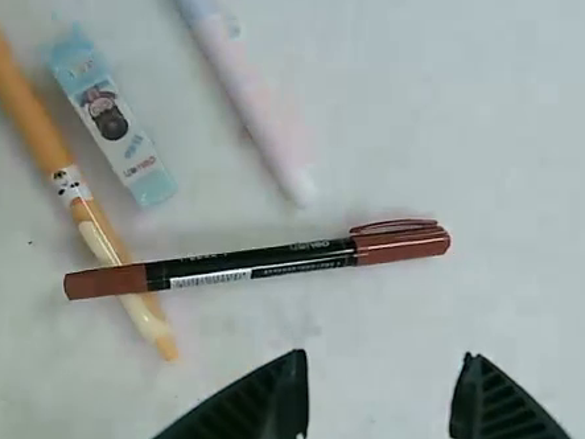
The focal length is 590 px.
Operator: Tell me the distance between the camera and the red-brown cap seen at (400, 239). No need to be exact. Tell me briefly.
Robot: Looks like 9 in.
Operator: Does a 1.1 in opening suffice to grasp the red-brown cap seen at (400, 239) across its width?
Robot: yes
